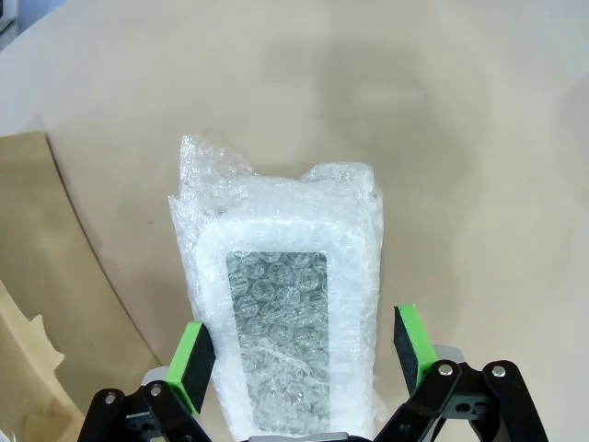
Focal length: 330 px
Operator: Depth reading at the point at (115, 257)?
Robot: 0.202 meters
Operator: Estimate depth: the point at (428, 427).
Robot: 0.074 meters
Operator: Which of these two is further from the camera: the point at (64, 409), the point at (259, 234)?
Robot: the point at (64, 409)
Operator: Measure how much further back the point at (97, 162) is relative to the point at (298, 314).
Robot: 0.050 meters
